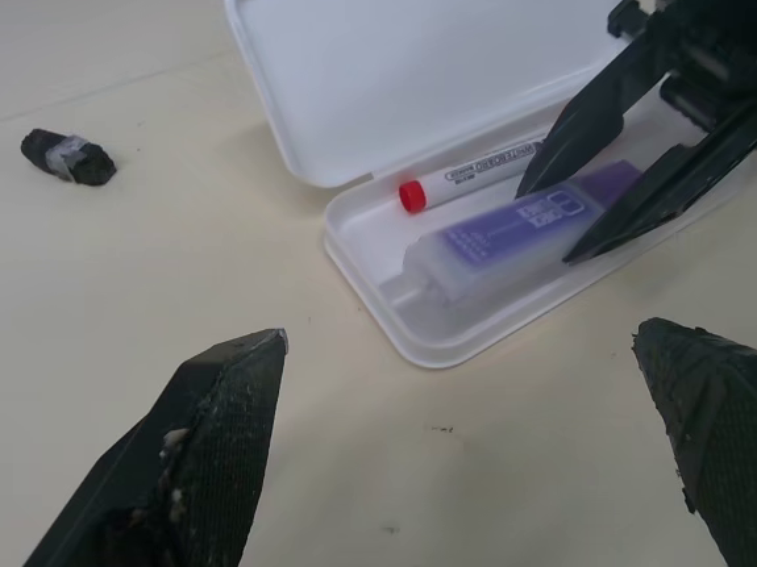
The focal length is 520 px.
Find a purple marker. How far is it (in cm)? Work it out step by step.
Position in the image: (481, 255)
Edges: (513, 201), (540, 270)
Size in the image = √((540 − 513)² + (270 − 201)²) = 74 px
True size ≈ 2.7 cm
Depth = focal length × true size ÷ size in the image = 520 × 2.7 ÷ 74 = 19.0 cm
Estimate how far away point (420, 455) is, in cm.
17.4
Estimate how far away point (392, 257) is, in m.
0.22
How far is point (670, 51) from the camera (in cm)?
19.0
